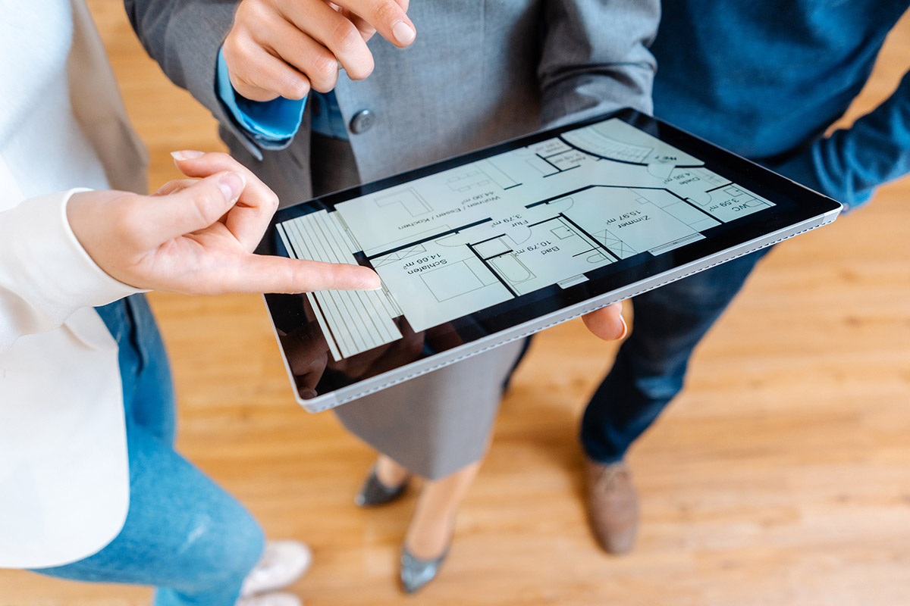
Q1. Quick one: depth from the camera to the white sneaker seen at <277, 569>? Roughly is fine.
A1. 45 in

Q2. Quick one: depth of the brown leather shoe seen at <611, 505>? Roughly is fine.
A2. 48 in

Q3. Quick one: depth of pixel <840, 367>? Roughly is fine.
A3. 59 in

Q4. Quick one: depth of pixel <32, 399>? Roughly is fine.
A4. 23 in

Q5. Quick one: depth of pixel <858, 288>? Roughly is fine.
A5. 67 in

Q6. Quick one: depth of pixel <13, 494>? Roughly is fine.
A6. 22 in

